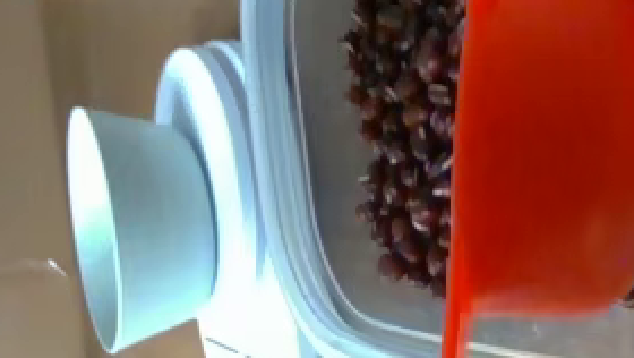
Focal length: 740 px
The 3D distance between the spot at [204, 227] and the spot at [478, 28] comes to 11 in.
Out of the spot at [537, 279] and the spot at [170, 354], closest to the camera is the spot at [537, 279].
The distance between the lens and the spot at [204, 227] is 14 in.
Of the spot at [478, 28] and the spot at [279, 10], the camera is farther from the spot at [279, 10].
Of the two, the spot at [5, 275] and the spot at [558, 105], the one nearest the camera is the spot at [558, 105].
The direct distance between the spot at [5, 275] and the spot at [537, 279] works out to 45 in.
